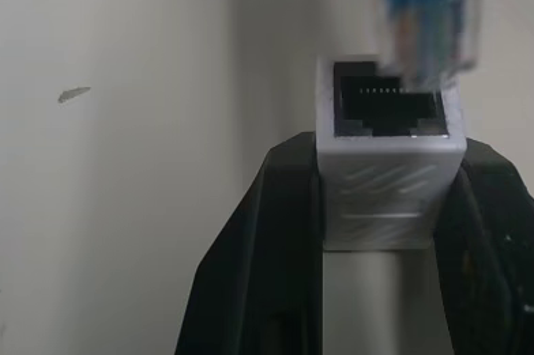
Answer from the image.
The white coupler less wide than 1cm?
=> no
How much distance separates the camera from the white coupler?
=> The camera is 7.3cm from the white coupler.
